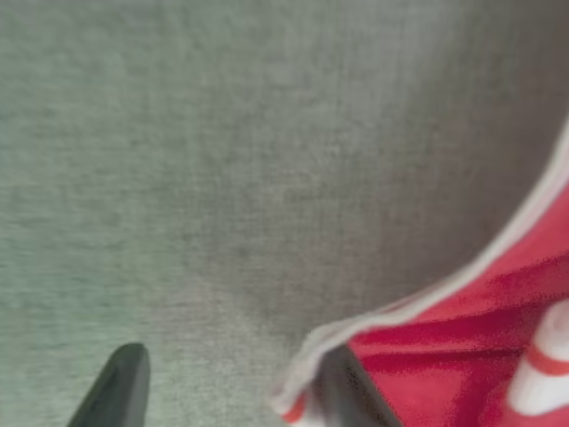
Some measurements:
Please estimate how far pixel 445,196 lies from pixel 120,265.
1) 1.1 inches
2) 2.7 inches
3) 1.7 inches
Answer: 2
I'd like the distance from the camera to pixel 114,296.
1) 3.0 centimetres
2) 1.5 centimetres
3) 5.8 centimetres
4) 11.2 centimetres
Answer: 4
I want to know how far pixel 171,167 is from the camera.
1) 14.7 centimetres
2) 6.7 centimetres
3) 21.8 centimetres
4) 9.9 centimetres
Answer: 4
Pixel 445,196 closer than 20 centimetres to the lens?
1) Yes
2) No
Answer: 1
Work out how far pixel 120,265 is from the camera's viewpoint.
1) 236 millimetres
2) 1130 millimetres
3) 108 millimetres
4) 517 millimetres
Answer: 3
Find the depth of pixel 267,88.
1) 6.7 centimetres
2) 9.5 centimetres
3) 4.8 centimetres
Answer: 2
